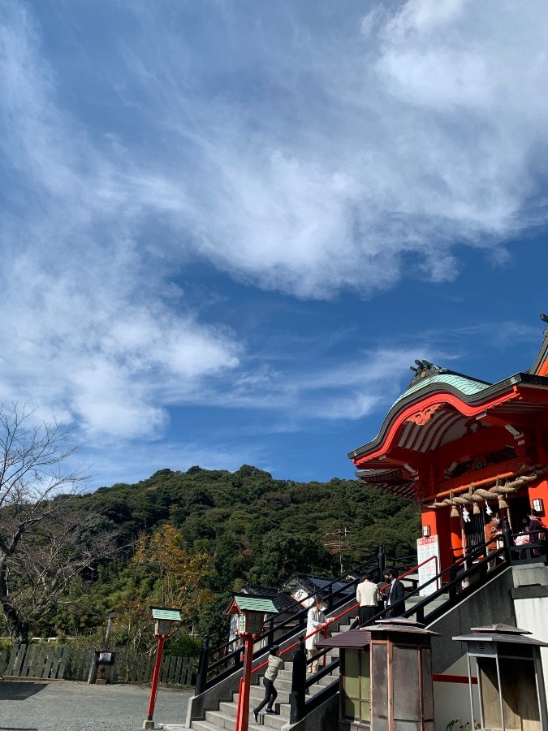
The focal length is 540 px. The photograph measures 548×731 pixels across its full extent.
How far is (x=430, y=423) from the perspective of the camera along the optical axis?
12.6m

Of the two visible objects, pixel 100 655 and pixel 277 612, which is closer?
pixel 277 612

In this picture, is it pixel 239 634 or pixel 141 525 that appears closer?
pixel 239 634

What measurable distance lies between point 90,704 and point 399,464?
9.20 meters

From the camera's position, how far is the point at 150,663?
1814 centimetres

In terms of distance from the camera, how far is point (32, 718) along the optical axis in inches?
409

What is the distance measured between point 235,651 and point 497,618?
5344mm

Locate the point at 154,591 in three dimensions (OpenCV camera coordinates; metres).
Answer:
(-7.10, 13.45, 32.09)

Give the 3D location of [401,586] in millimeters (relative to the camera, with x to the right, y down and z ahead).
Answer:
(2430, 4203, 10289)

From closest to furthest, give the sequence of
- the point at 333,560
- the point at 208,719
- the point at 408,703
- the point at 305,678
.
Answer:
the point at 408,703 < the point at 305,678 < the point at 208,719 < the point at 333,560

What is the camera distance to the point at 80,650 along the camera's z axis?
16703mm

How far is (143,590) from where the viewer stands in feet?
118

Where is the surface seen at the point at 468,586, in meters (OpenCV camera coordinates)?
(3.29, 3.75, 9.16)

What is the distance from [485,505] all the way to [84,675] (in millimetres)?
13189

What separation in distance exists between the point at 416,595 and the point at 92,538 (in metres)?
14.1

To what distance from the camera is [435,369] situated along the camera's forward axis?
42.1 ft

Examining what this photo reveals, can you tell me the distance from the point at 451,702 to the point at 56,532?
49.5 ft

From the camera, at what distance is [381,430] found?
1280 centimetres

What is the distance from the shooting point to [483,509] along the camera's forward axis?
483 inches

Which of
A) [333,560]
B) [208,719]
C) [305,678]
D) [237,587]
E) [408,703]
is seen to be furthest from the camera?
[333,560]

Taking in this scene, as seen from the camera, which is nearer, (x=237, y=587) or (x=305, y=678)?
(x=305, y=678)

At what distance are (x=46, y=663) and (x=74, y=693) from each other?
110 inches

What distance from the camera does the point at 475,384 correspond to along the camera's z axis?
11234 mm
